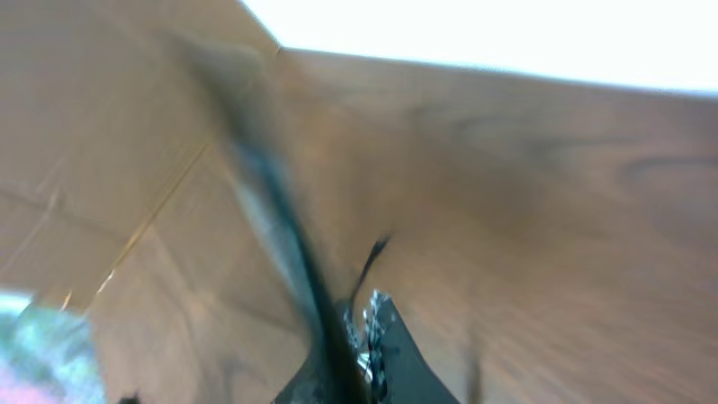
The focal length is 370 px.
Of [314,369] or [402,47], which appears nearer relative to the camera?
[314,369]

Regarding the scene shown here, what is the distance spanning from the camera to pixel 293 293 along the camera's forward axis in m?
0.530

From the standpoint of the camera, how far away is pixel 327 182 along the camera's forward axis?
60.0cm

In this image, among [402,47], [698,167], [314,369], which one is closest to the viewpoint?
[314,369]

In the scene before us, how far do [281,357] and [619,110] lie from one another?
510 mm

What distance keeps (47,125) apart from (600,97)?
3.000 ft

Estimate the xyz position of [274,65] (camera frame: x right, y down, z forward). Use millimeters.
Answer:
(-201, -333, 900)

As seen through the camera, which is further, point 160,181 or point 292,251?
point 160,181

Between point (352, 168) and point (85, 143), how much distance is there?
57.4 centimetres

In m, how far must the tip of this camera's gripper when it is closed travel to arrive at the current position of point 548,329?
0.319

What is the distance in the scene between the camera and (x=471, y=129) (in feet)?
1.622

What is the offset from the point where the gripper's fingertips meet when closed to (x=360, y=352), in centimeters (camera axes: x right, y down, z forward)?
(0.1, -0.5, -2.4)

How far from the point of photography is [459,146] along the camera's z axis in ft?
1.617

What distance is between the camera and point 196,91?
83.9 cm

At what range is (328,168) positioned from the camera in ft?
2.013

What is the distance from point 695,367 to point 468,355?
0.174m

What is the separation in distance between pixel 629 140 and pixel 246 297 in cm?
54.8

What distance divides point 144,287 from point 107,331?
0.399 ft

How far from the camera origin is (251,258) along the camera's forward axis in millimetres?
615

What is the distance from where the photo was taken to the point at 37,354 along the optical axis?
0.832 metres

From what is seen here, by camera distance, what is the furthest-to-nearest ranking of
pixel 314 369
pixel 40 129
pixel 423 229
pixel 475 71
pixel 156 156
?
1. pixel 156 156
2. pixel 40 129
3. pixel 475 71
4. pixel 423 229
5. pixel 314 369

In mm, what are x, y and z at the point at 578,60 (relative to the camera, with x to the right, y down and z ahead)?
(258, -162, 418)

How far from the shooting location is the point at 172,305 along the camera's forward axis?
26.58 inches

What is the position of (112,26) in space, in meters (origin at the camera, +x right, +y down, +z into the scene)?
(-0.469, -0.336, 0.697)

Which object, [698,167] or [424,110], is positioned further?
[424,110]

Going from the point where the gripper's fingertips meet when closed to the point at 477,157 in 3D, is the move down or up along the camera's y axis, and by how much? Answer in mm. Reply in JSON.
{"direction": "up", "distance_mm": 90}

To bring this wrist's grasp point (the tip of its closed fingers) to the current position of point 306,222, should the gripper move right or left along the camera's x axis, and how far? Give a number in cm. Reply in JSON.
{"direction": "left", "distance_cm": 7.7}
